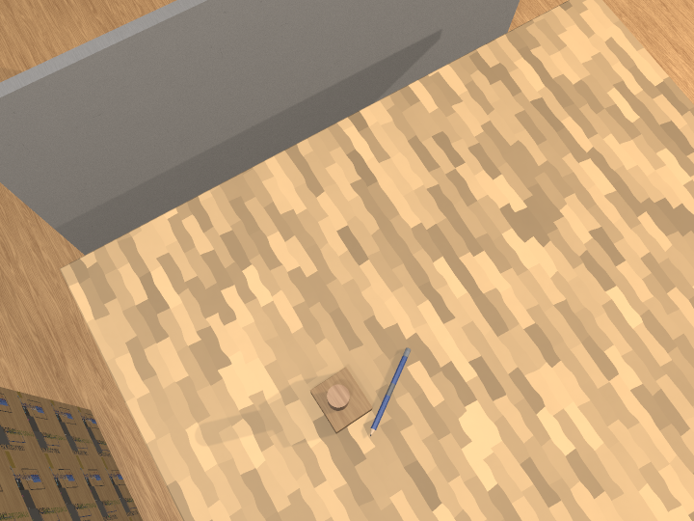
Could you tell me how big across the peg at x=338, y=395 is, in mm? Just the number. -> 28
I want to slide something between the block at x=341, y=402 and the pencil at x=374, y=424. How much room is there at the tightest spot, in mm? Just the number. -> 8
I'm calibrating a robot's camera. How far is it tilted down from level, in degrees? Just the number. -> 72
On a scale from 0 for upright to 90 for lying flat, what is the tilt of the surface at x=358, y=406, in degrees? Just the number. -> 90
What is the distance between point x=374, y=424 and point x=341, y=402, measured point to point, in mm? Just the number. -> 86
